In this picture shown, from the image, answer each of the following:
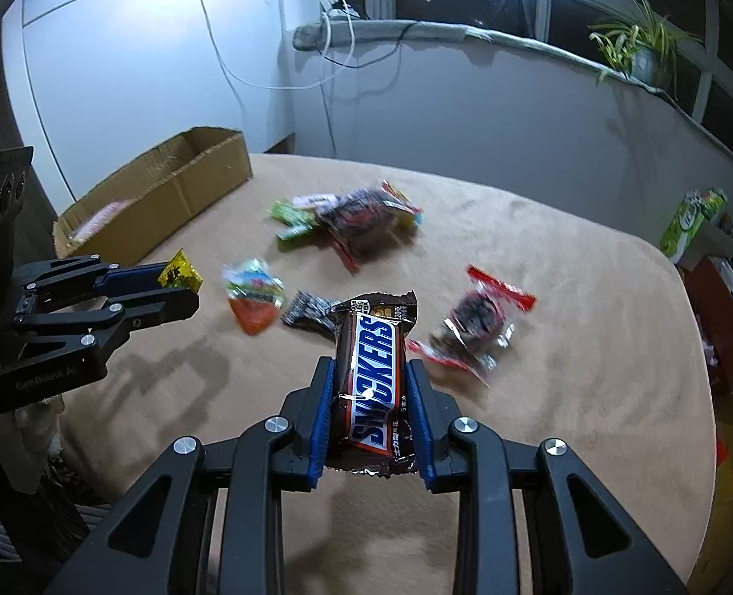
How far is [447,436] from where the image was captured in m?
0.077

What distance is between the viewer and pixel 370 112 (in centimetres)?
66.3

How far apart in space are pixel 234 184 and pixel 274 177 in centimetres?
5.2

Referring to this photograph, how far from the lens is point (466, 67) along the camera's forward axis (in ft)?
1.610

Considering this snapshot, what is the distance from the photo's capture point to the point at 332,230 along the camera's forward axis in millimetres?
247

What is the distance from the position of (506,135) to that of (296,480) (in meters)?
0.738

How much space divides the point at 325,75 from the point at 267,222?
589 millimetres

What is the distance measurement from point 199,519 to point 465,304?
17.3 centimetres

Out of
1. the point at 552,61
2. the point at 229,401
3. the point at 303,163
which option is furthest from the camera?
the point at 552,61

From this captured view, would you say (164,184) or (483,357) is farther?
(164,184)

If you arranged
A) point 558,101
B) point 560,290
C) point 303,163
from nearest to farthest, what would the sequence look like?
point 560,290 → point 303,163 → point 558,101

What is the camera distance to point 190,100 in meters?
0.427

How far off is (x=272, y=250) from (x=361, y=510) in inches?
8.50

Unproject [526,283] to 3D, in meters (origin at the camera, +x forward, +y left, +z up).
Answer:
(0.227, -0.132, 0.011)

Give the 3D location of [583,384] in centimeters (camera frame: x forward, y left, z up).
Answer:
(16.6, -15.1, -6.1)

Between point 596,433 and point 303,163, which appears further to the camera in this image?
point 303,163

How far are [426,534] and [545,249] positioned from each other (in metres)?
0.255

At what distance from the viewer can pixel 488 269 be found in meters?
0.237

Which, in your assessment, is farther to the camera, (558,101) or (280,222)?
(558,101)

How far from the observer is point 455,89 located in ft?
1.780

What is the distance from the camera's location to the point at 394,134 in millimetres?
687

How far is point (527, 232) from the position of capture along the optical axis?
0.876 feet

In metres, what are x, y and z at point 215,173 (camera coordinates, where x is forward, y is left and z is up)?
(0.293, 0.170, 0.139)
